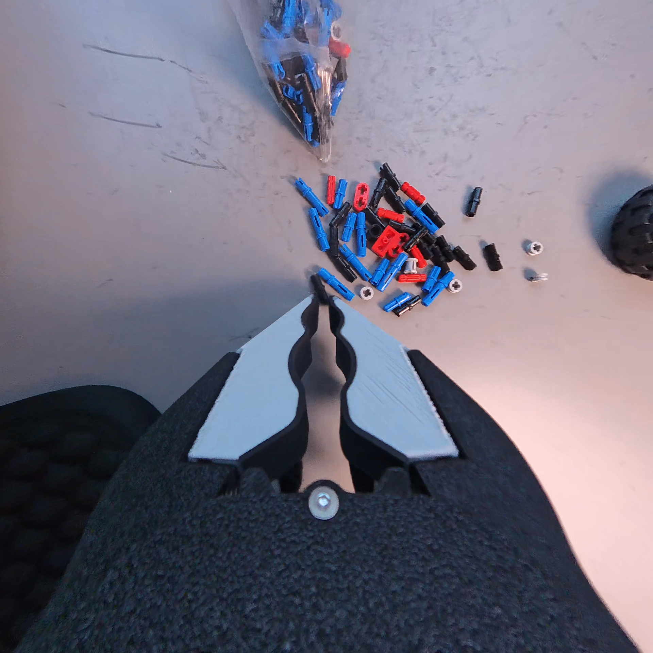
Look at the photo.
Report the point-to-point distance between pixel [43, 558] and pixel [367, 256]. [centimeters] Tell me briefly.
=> Straight line: 21.3 cm.
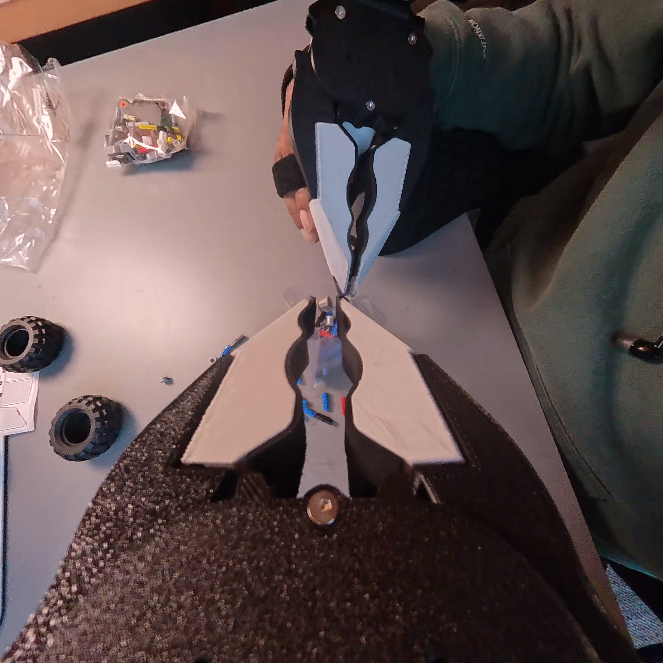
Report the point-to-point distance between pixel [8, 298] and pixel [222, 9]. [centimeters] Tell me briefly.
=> Straight line: 46.1 cm.
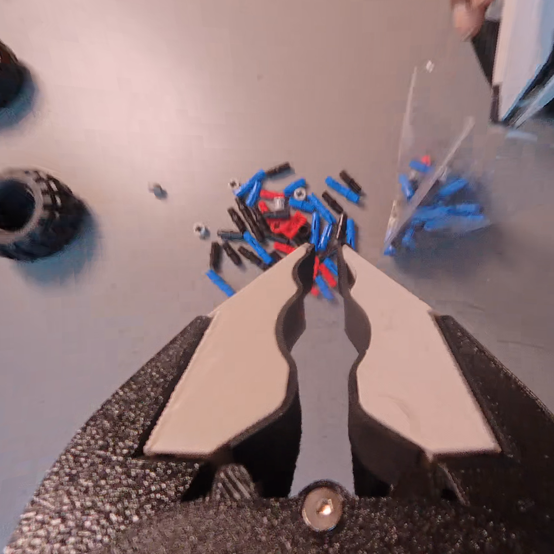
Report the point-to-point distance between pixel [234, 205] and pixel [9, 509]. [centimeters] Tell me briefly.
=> Straight line: 21.7 cm.
